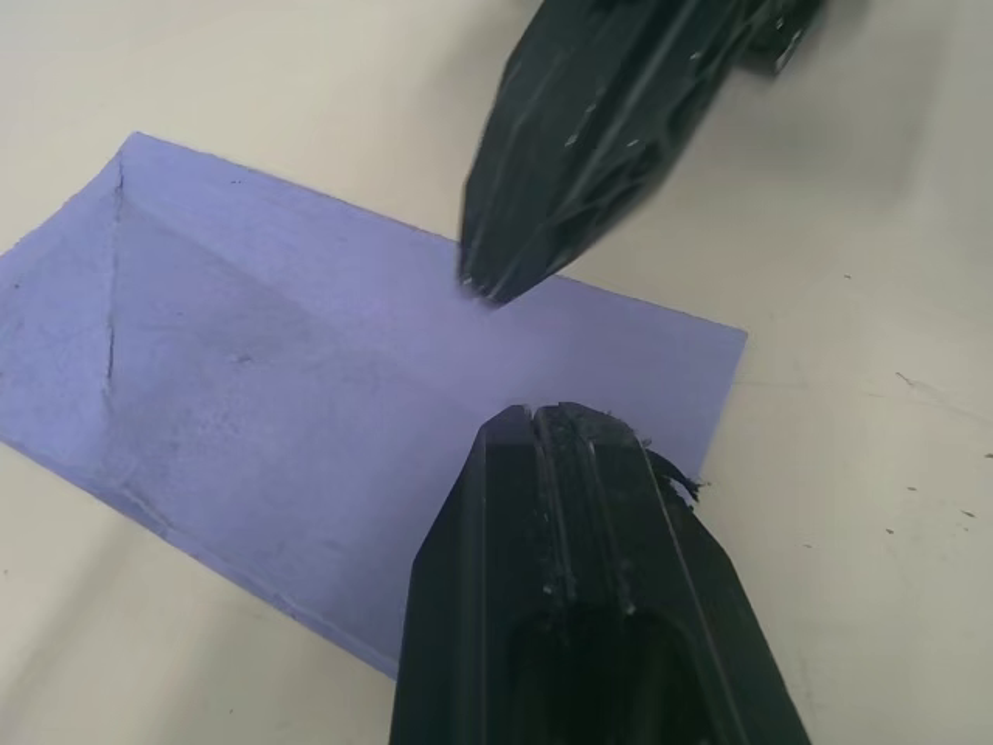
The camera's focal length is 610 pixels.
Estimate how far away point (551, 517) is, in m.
0.06
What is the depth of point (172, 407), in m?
0.11
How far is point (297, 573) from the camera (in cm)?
9.5
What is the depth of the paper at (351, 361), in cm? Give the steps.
Physical span ~ 7.6 cm
Edge pixels: (272, 603), (397, 224)
Apparent span = sqrt((397 - 272)**2 + (603 - 224)**2) = 399 px
Depth = focal length * physical span / apparent span = 610 * 7.6 / 399 = 11.6 cm
